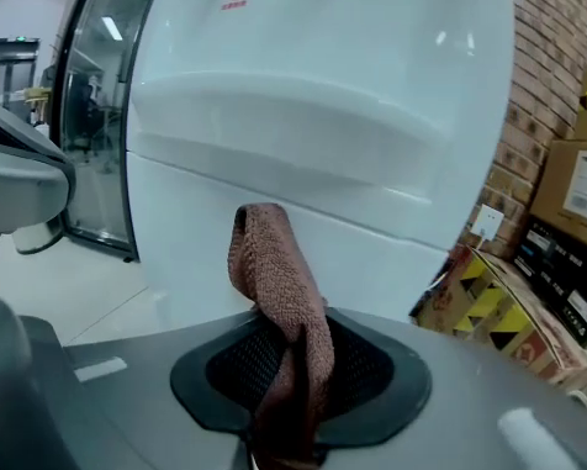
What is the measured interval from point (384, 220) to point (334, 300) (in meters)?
0.064

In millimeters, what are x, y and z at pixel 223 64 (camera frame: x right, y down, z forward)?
(-58, -134, 110)

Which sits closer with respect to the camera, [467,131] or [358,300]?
[467,131]

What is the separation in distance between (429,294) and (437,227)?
0.578 m

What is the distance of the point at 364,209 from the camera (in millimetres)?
91

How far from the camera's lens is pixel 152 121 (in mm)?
115

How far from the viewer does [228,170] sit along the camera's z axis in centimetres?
10.8

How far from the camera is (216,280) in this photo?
0.159m

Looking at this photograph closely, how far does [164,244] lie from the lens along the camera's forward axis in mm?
172

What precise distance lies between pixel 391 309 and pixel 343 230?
0.214 feet

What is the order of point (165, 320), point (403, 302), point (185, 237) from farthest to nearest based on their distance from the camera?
point (165, 320) → point (185, 237) → point (403, 302)

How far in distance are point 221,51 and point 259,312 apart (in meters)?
0.193

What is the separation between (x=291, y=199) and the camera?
0.334 ft

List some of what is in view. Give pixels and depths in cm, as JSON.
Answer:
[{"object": "cloth", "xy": [274, 302], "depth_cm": 7.7}]

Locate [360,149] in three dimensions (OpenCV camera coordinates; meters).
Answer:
(0.031, -0.039, 0.077)

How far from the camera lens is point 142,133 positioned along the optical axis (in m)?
0.126

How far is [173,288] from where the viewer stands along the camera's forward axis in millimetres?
204

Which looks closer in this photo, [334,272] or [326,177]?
[326,177]
